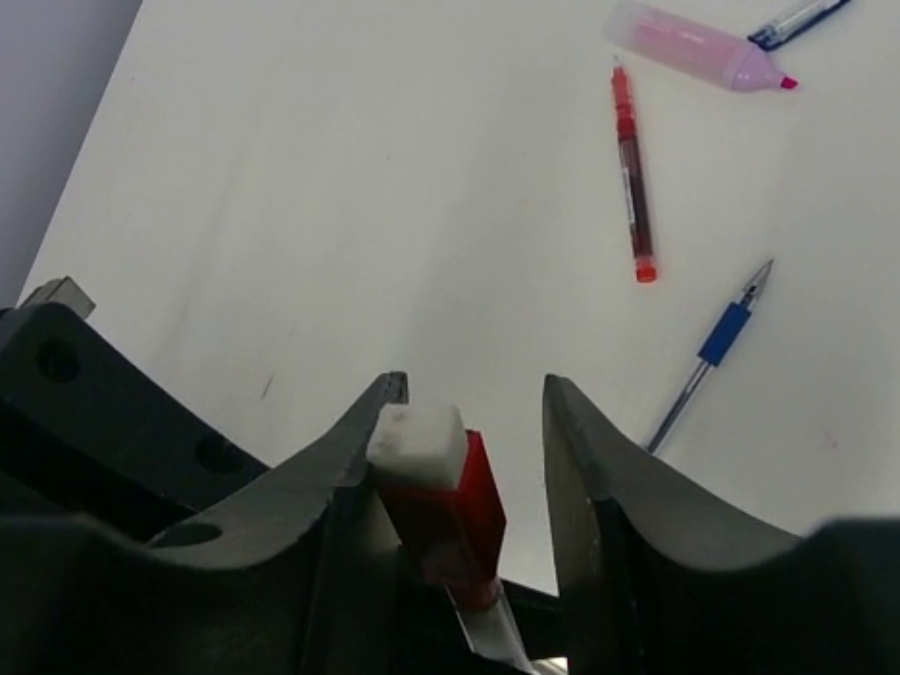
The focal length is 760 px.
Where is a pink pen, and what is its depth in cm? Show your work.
Location: (712, 56)
Edges: (692, 75), (711, 27)
Size in pixels = √((711 - 692)² + (75 - 27)²) = 52 px
Actual size ≈ 2.5 cm
Depth = focal length · actual size / size in pixels = 760 · 2.5 / 52 = 36.5 cm
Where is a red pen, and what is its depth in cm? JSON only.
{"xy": [625, 124], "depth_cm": 37.9}
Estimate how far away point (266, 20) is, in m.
0.529
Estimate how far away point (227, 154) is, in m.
0.517
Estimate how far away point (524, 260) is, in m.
0.395
